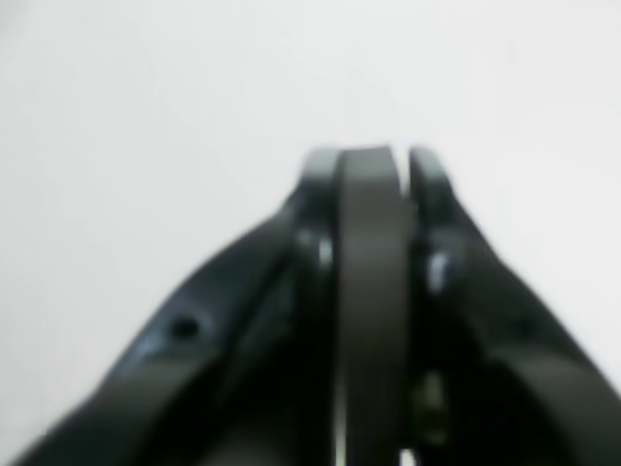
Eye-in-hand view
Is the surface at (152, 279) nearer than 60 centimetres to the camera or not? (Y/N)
Y
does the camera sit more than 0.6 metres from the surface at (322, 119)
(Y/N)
N
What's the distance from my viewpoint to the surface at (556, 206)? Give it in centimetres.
Close to 24.6 centimetres.
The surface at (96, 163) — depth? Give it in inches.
11.8 inches or so.
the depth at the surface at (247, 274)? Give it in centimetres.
It's roughly 9.2 centimetres from the lens.
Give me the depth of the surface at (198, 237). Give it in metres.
It's roughly 0.275 metres from the lens.
